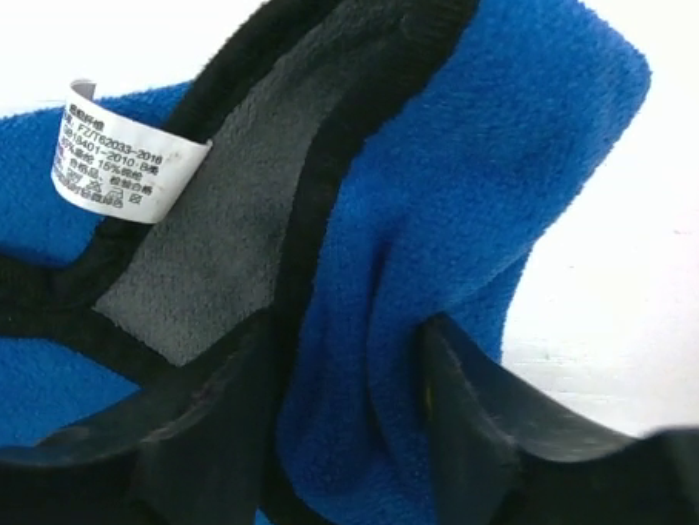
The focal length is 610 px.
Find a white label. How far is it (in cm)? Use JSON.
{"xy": [120, 163], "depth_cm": 12.2}
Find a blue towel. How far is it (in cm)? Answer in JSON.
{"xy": [490, 102], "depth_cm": 10.8}
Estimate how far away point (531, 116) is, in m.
0.11
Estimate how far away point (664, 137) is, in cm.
15.2
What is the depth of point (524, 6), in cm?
10.1
